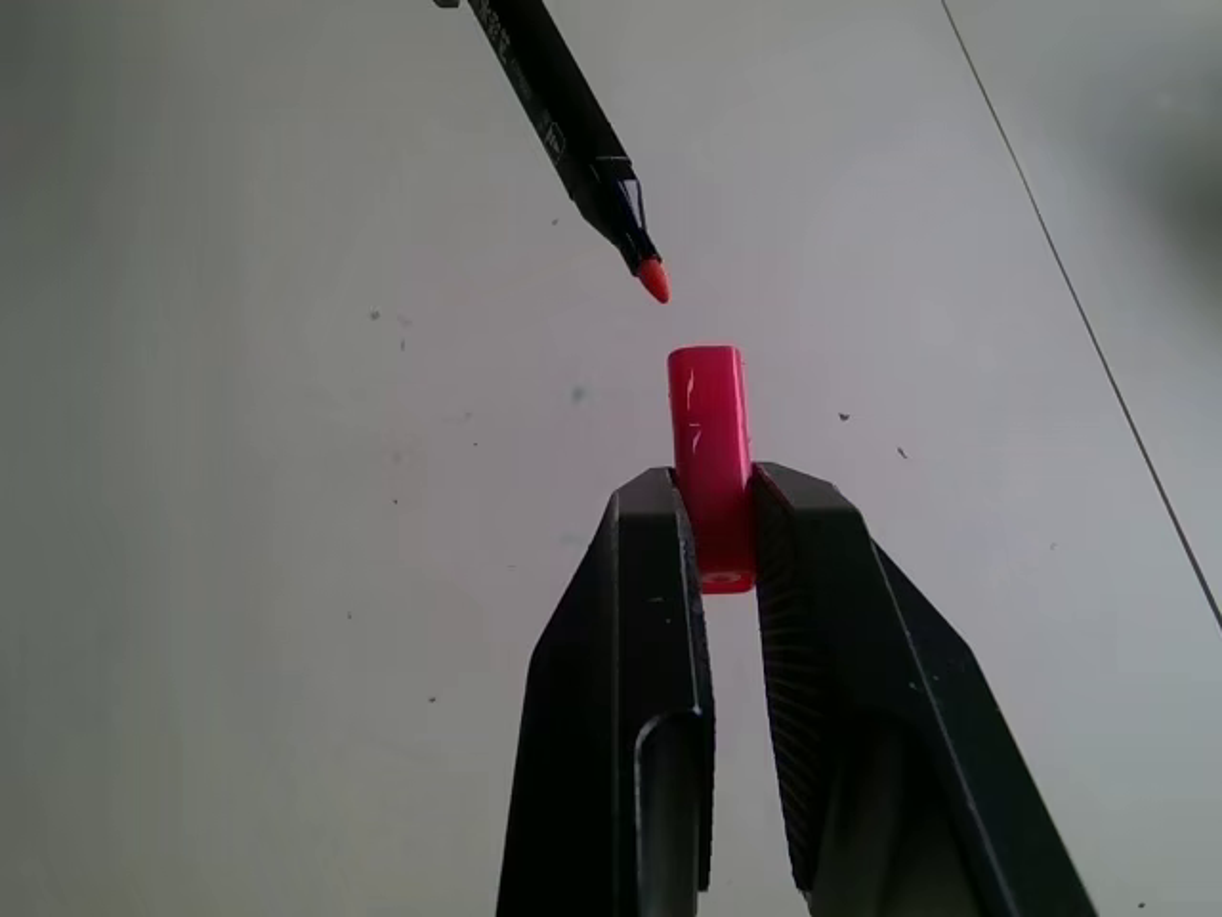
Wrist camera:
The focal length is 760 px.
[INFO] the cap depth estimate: 10 cm
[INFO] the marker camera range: 12 cm
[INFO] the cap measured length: 3 cm
